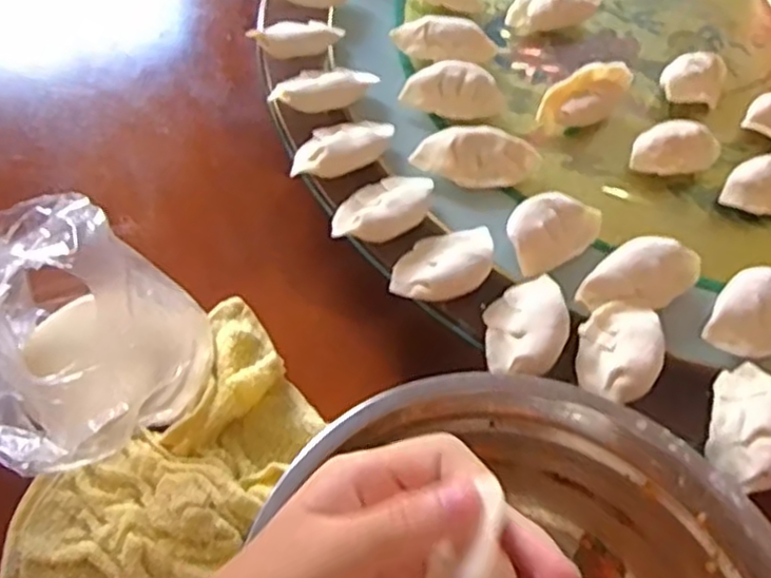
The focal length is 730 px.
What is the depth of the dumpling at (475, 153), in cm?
46.9
